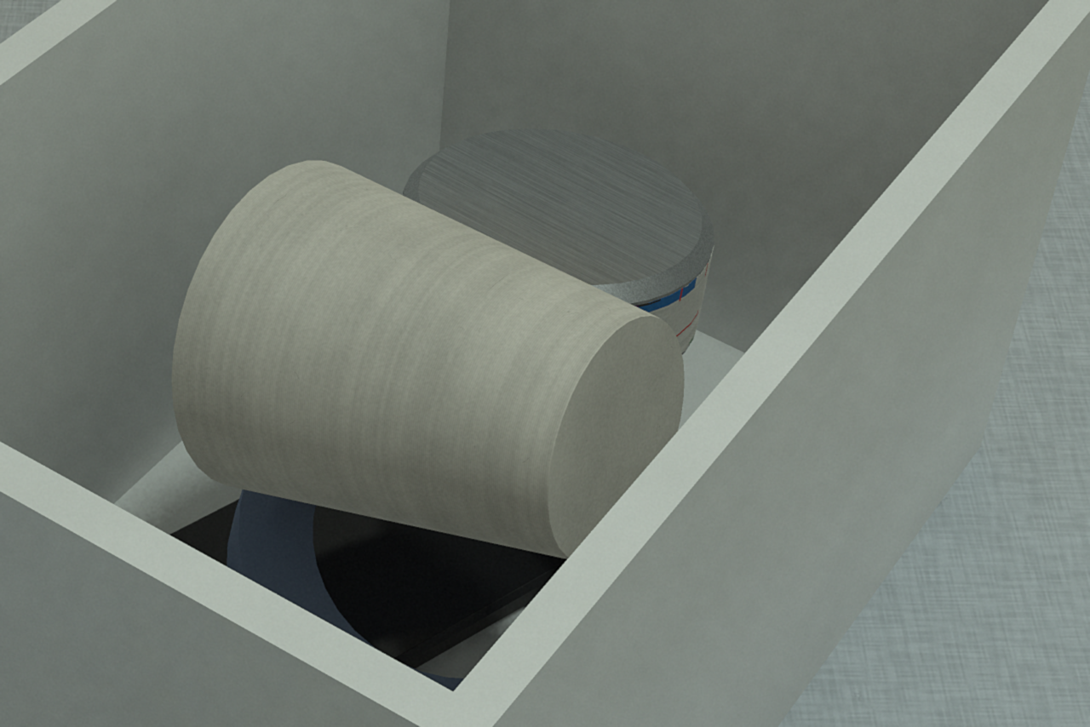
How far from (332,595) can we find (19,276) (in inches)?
5.03

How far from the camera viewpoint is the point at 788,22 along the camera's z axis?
27.38 inches

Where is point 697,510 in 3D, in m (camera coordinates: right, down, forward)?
(0.031, 0.030, 0.513)

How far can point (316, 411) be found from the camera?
0.583 metres

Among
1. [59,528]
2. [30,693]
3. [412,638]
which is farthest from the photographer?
[412,638]

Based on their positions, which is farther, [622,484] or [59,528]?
[622,484]

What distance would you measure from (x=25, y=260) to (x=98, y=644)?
0.147 meters

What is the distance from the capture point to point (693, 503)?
50.9 centimetres

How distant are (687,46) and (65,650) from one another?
0.292m

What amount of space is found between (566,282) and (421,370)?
1.62 inches

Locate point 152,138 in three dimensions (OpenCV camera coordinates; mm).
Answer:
(-100, -57, 644)

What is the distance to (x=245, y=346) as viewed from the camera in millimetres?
588

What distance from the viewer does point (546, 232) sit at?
0.670 meters

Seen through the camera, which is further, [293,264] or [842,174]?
[842,174]

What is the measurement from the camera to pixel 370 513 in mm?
602

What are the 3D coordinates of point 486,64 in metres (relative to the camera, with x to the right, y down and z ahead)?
(-0.018, -0.090, 0.767)

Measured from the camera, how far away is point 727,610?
0.573 metres

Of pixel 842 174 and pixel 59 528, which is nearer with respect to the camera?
pixel 59 528

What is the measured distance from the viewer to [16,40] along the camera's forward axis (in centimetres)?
58.8

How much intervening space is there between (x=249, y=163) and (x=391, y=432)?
0.478 feet

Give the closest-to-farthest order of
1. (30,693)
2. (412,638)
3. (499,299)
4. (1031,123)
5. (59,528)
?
(59,528)
(30,693)
(499,299)
(1031,123)
(412,638)

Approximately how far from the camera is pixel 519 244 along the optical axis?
2.176ft

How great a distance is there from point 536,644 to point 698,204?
9.65 inches
